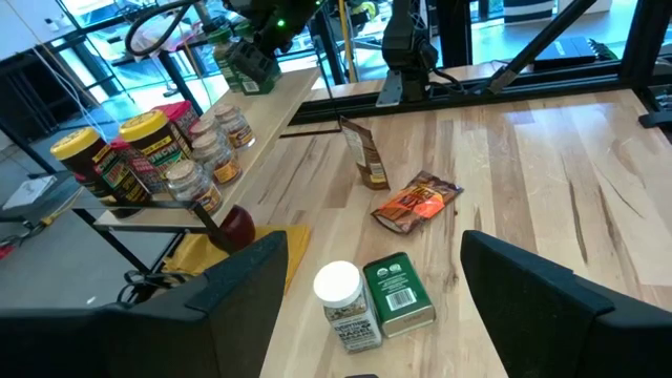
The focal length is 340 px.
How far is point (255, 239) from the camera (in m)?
0.541
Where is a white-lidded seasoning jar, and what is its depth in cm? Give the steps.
Location: (339, 287)
Edge pixels: (327, 317), (370, 297)
Size in pixels = sqrt((370 - 327)^2 + (317 - 297)^2) = 47 px
Real size: about 4.6 cm
Distance from the camera = focal length * real size / size in pixels = 340 * 4.6 / 47 = 33.3 cm
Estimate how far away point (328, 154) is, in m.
0.680
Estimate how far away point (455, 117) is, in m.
0.656
